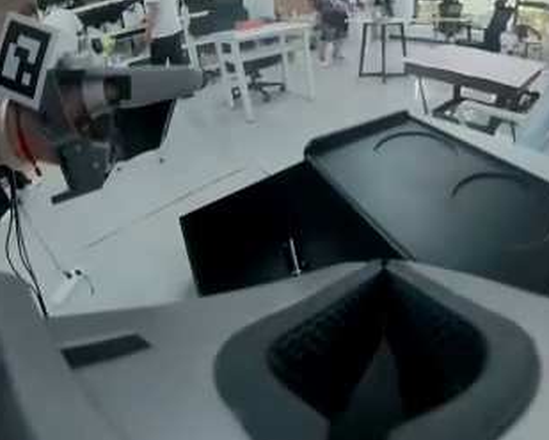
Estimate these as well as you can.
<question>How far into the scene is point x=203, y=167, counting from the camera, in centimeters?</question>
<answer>209.3 centimeters from the camera.</answer>
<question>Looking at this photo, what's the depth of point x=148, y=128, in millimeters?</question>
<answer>Close to 282 millimeters.</answer>
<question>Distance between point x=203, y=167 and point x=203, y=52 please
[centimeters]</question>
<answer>Around 301.3 centimeters.</answer>
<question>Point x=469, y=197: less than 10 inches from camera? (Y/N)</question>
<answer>Y.</answer>
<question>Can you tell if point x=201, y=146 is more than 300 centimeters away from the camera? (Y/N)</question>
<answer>N.</answer>
